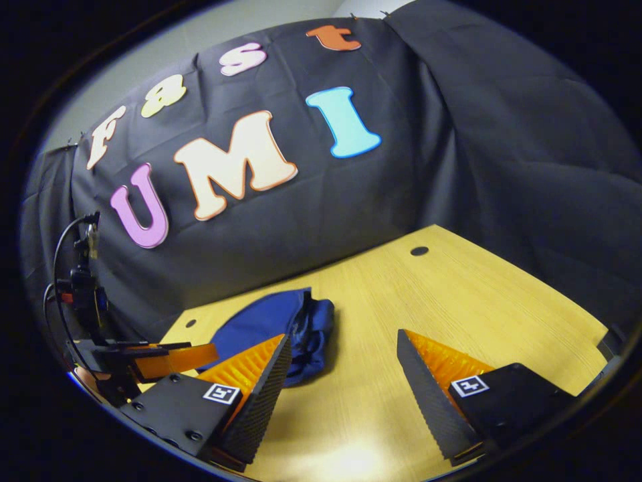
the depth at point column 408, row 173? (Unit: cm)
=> Close to 65.5 centimeters.
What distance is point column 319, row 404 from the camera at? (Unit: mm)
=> Somewhere near 241 millimeters.
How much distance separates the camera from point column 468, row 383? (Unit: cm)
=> Looks like 5.6 centimeters.
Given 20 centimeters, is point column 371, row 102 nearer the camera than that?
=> No
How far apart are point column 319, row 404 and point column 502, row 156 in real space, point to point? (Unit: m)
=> Close to 0.922 meters.
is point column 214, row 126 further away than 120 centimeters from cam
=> No
